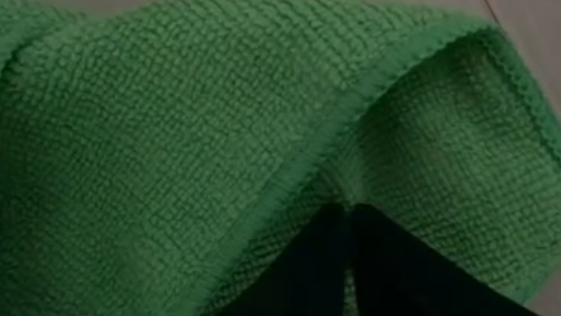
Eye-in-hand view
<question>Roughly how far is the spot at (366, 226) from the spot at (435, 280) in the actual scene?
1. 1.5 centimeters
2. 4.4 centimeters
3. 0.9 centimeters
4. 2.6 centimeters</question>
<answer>4. 2.6 centimeters</answer>
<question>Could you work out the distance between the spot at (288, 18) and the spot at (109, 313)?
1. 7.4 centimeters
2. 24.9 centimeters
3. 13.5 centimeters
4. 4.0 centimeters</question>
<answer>1. 7.4 centimeters</answer>
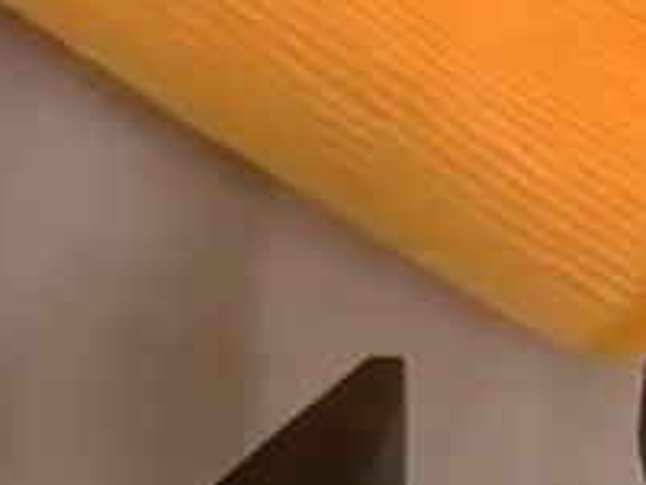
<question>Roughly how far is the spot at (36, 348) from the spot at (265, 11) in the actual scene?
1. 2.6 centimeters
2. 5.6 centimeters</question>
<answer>2. 5.6 centimeters</answer>
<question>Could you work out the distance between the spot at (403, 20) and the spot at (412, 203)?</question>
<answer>2.3 centimeters</answer>
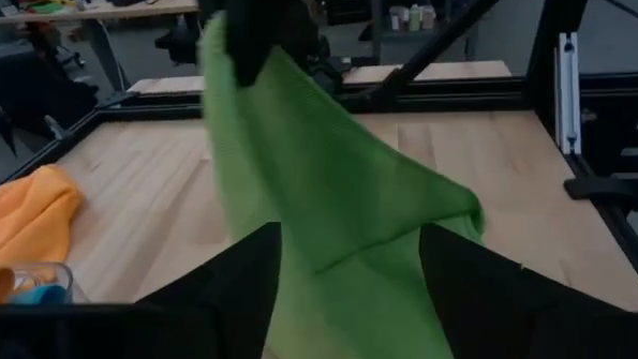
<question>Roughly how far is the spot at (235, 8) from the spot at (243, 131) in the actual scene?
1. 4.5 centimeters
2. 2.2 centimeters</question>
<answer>1. 4.5 centimeters</answer>
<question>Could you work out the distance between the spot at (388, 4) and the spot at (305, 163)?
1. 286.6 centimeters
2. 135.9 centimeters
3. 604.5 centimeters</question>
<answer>1. 286.6 centimeters</answer>
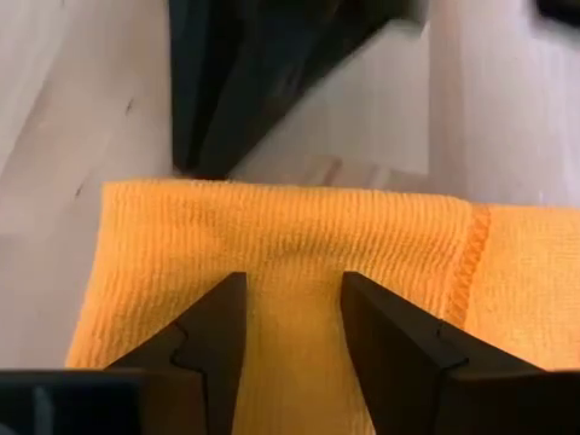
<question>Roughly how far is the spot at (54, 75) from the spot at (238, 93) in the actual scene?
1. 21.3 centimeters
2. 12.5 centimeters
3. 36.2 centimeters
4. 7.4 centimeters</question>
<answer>4. 7.4 centimeters</answer>
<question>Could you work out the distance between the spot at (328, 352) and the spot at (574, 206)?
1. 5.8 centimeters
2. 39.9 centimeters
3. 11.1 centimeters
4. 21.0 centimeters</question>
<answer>3. 11.1 centimeters</answer>
